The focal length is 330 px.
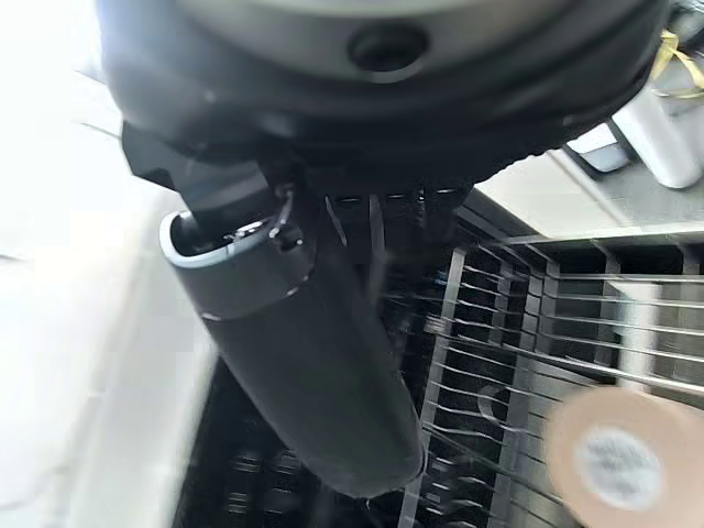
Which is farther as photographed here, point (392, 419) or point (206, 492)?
point (206, 492)

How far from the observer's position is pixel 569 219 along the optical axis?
398mm

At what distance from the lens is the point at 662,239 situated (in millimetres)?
210

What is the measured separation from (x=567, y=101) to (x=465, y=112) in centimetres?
1.4

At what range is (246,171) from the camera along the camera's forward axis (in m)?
0.058

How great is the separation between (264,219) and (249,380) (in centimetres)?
3.4

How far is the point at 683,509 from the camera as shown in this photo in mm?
120

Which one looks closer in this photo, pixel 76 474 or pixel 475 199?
pixel 76 474

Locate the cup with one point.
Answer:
(617,461)

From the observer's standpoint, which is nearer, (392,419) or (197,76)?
(197,76)

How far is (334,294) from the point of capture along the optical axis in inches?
2.65

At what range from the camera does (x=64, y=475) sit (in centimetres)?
12.1

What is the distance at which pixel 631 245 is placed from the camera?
9.05 inches

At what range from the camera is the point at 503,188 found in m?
0.339

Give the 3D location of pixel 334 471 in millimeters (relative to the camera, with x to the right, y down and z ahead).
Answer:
(-4, 50, 84)

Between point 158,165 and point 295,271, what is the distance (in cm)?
2.9

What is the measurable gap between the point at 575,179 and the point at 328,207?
46.4cm

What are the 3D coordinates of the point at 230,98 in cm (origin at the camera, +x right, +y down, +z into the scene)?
(-1.7, -2.5, 4.7)
